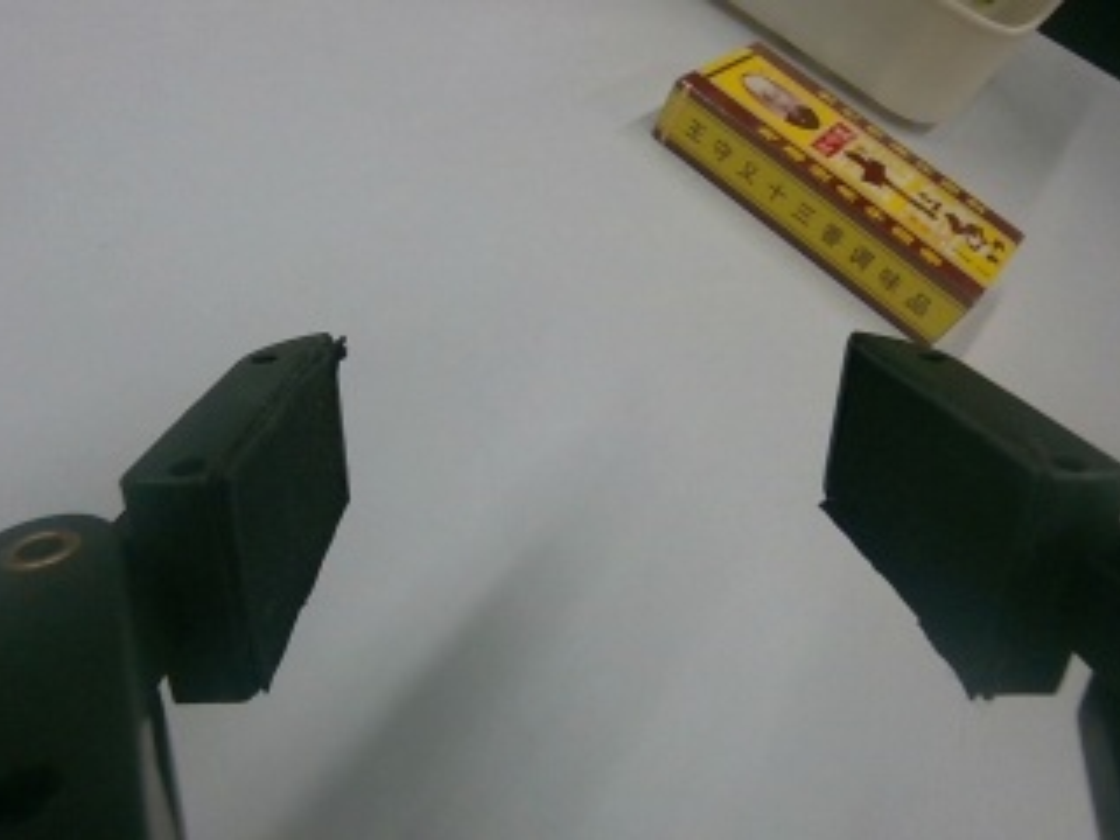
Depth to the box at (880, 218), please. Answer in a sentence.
The depth is 23.9 cm.

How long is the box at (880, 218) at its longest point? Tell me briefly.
About 11.7 cm, I think.

